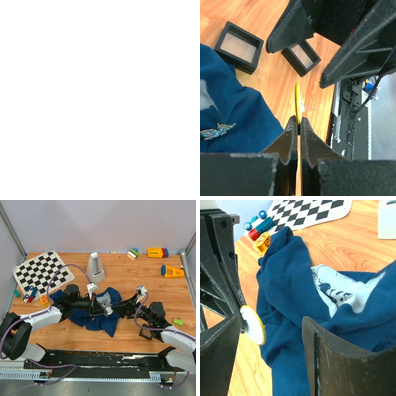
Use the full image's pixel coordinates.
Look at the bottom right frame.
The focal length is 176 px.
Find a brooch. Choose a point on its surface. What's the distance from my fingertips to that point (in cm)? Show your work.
Where the fingertips would meet: at (270, 318), depth ≈ 14.9 cm
Brooch: at (254, 324), depth ≈ 17.0 cm
Forward = object depth − fingertip depth = 17.0 − 14.9 = 2.1 cm
Right of the fingertips ≈ -1.7 cm
Down from the fingertips ≈ 0.9 cm
Distance = √(forward² + right² + down²) = √(2.1² + (-1.7)² + 0.9²) = 2.8 cm
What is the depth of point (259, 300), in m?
0.414
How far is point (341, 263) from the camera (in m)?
0.367
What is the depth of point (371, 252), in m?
0.343
